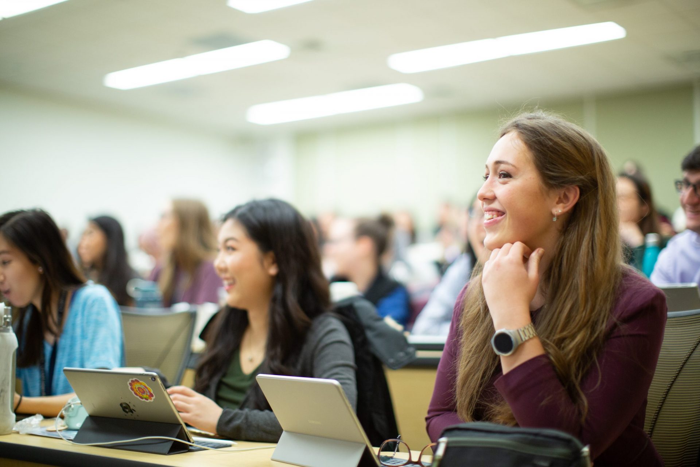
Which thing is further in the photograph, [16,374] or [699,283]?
[699,283]

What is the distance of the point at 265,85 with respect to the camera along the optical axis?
733 cm

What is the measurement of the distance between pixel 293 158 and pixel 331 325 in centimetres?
876

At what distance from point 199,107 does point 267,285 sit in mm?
6963

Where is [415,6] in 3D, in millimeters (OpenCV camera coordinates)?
(510, -1777, 4859)

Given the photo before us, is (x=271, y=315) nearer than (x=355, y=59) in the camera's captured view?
Yes

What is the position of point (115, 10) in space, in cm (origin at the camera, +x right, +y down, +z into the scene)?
(-186, -177, 494)

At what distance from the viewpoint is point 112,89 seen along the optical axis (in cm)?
769

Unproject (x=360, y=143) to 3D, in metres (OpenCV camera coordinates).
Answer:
(0.17, -1.42, 9.79)

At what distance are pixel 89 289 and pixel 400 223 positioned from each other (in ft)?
20.6

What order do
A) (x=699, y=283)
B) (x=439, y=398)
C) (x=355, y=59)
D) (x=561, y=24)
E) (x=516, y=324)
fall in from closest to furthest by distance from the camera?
1. (x=516, y=324)
2. (x=439, y=398)
3. (x=699, y=283)
4. (x=561, y=24)
5. (x=355, y=59)

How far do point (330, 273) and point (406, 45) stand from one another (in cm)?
226

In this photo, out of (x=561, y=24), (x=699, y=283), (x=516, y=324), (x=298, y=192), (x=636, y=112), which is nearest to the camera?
(x=516, y=324)

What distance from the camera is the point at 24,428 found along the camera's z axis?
1714mm

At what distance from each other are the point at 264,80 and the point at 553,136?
6135 mm

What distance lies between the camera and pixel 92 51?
20.0ft

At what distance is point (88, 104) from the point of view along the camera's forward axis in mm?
8445

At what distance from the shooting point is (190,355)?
2604 mm

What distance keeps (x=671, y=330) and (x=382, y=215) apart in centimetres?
294

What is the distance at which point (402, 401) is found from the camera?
2646 mm

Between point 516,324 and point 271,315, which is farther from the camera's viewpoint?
point 271,315

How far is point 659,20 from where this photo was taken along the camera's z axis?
16.9 feet

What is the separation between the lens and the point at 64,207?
26.7 ft
